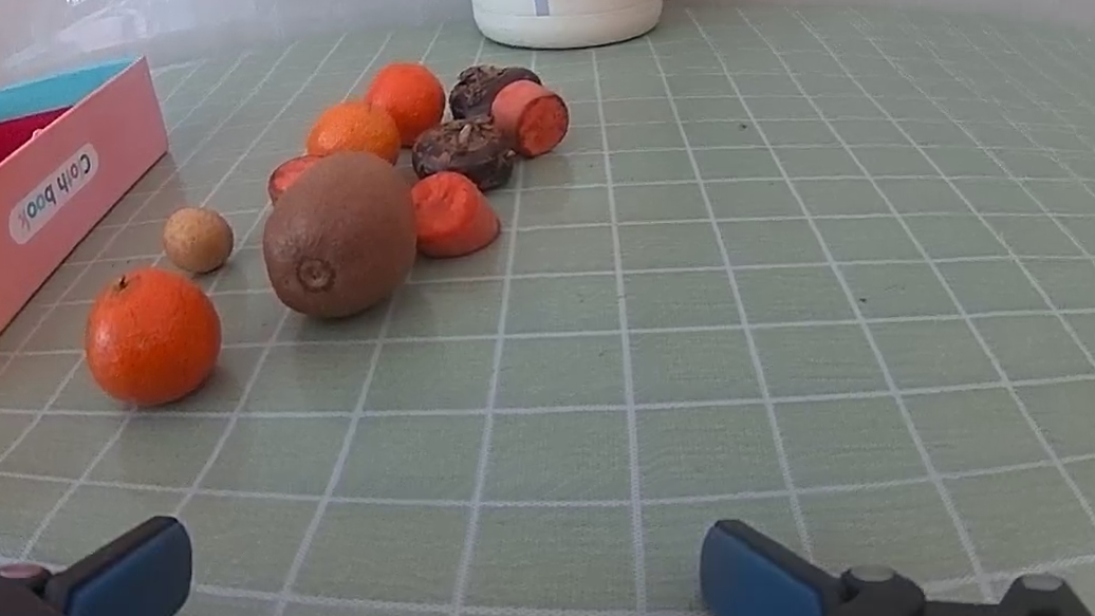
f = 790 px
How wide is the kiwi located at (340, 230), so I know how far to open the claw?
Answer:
0.047 metres.
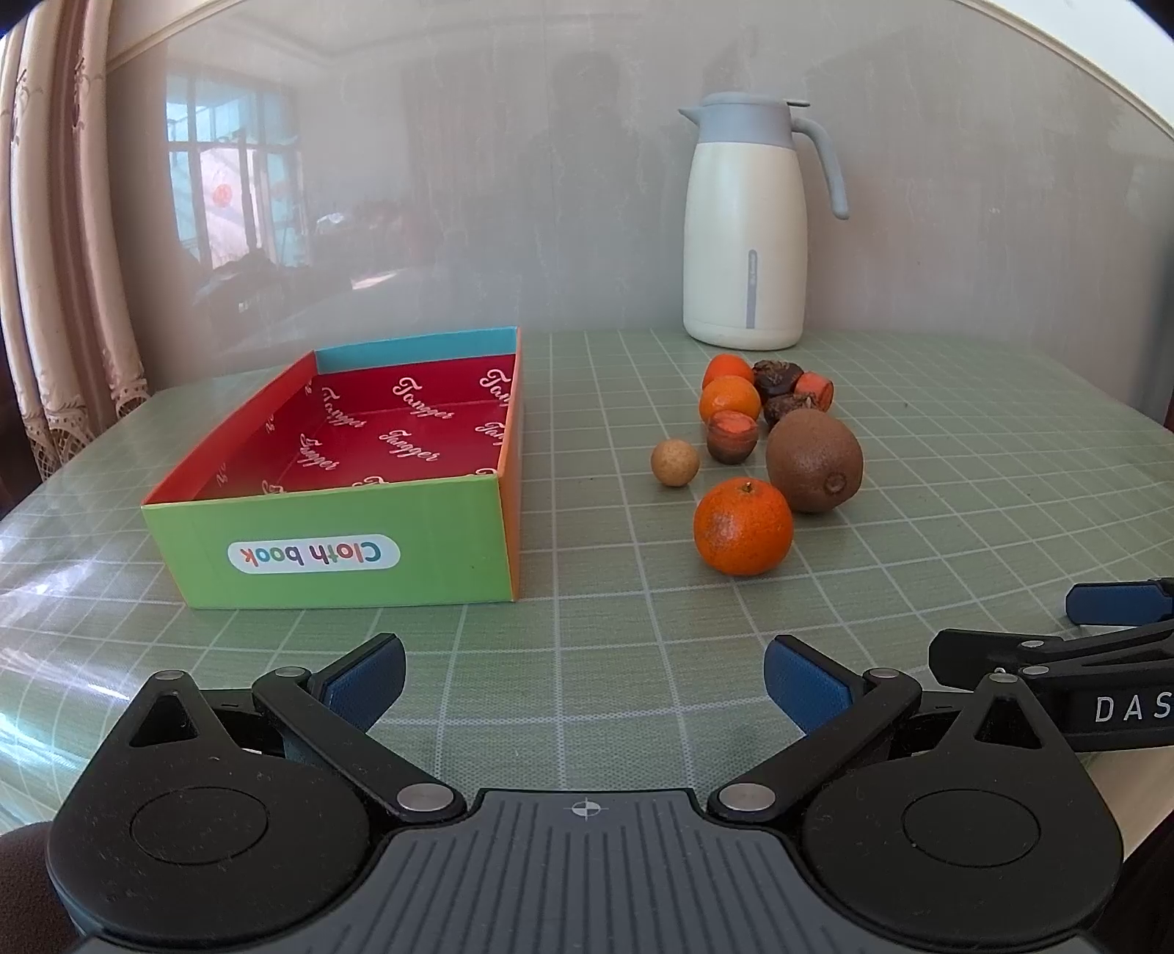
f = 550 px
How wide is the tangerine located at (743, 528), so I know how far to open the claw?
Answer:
0.041 metres.
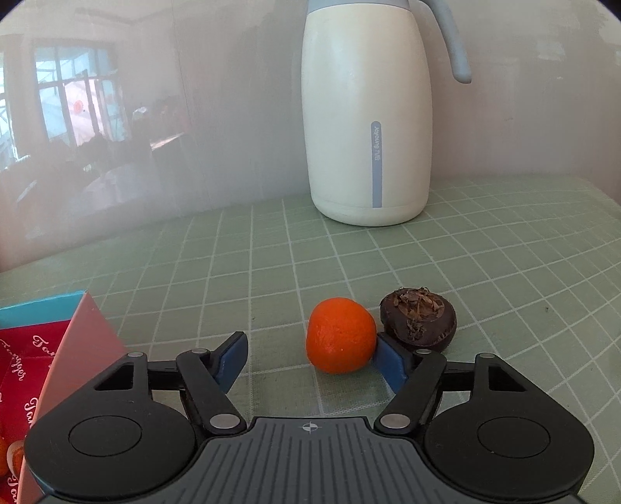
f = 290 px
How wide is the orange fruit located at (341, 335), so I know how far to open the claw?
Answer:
0.034 metres.
